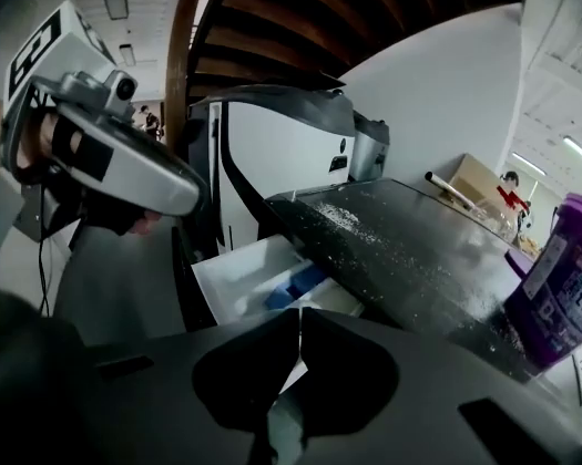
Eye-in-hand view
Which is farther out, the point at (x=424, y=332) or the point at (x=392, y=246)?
the point at (x=392, y=246)
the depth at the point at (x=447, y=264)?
17.1 cm
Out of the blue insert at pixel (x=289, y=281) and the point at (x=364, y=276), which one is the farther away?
the blue insert at pixel (x=289, y=281)
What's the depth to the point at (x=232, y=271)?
21.6 cm
